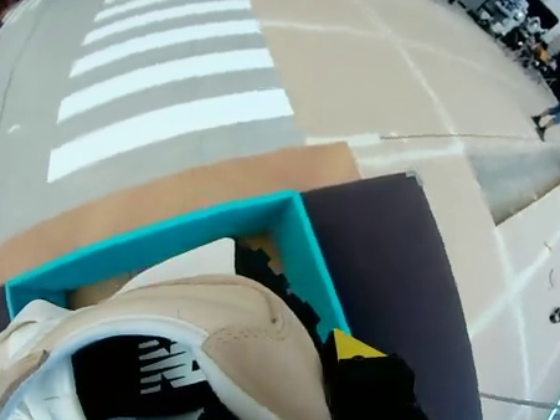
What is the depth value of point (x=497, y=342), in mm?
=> 1191 mm.
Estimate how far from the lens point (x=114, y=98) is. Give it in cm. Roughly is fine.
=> 125 cm.
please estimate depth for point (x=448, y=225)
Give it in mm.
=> 1405 mm.
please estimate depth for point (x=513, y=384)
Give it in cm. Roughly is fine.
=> 109 cm.
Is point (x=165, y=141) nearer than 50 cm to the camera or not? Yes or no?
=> No.
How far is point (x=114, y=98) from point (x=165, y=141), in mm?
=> 533 mm.
